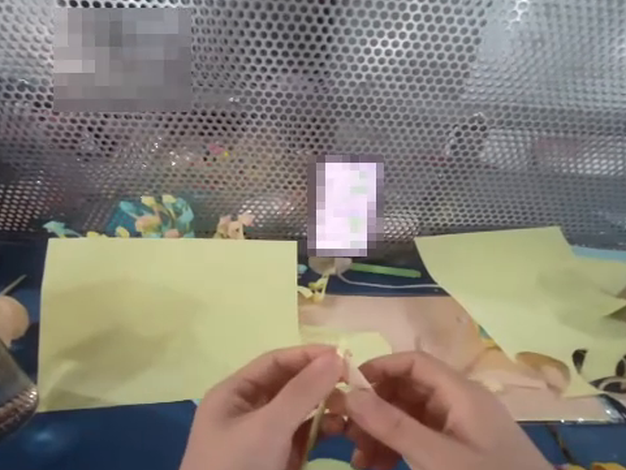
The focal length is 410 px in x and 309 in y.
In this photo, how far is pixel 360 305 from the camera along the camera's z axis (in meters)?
0.478

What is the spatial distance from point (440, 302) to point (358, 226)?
0.537 ft

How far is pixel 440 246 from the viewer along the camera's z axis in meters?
0.547

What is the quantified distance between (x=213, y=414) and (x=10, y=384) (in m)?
0.221

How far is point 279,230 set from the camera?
0.541 metres

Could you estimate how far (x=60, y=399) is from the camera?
1.062ft

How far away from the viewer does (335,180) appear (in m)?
0.519

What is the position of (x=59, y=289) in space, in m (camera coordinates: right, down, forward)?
(-0.224, 0.064, 0.358)

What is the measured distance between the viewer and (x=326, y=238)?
52.7 centimetres

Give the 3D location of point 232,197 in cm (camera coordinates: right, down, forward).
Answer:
(-10.5, -6.3, 54.8)

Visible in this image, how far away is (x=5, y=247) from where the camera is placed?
57.6 centimetres

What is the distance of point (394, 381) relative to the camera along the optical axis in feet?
0.700

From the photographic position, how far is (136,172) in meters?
0.563

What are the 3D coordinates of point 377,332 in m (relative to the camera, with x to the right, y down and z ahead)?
(0.069, 0.140, 0.427)
